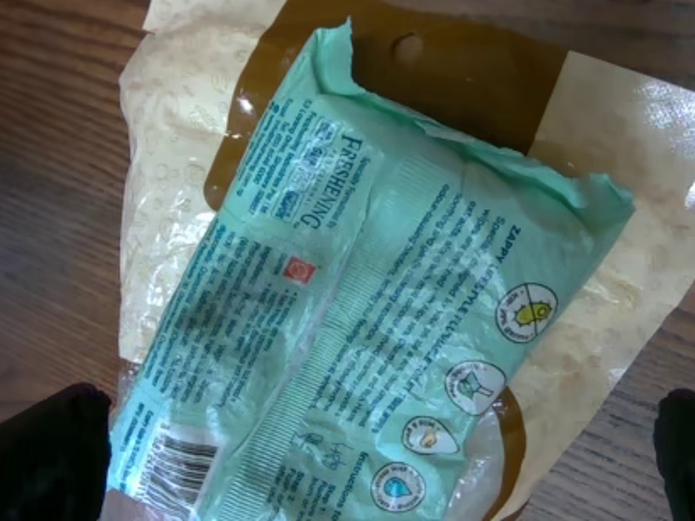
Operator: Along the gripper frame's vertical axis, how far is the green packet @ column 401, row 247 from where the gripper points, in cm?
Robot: Move the gripper 2.1 cm up.
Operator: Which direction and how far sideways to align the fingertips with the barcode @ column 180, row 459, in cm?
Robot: 4.7 cm to the left, more or less.
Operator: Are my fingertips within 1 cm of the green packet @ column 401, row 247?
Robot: No
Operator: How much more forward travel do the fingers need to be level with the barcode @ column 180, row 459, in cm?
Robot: 1.4 cm forward.
